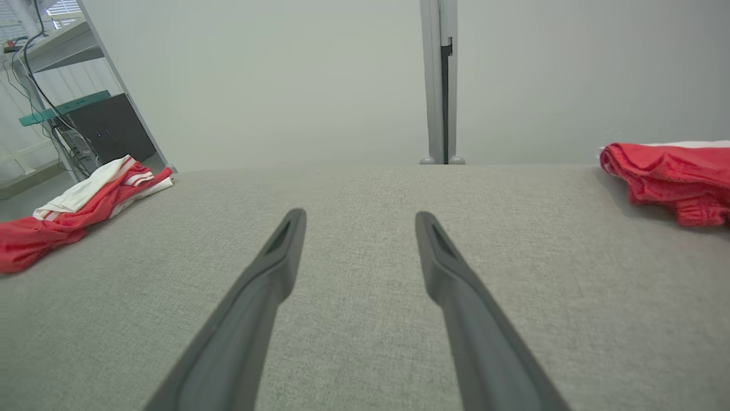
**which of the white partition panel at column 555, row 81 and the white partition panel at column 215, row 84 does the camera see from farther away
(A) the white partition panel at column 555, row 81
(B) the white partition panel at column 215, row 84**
(B)

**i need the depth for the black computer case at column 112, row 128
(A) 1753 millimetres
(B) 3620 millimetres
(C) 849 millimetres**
(A)

